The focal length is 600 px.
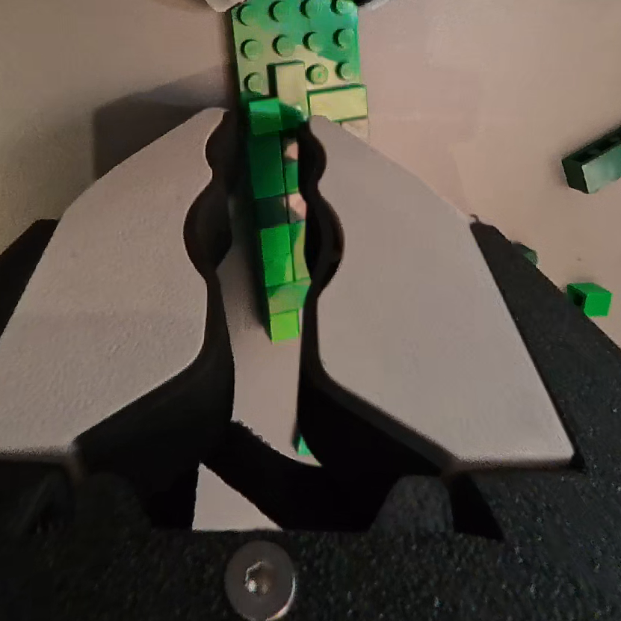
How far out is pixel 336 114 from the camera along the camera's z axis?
0.144 metres

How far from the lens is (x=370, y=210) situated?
0.316 feet

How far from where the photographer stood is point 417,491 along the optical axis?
6.6 centimetres

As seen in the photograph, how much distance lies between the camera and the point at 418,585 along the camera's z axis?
0.187 ft

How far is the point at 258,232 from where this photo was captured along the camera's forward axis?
0.152 metres

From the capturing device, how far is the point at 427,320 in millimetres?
82

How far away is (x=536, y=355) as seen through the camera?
0.079 metres

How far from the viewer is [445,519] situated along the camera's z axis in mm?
64
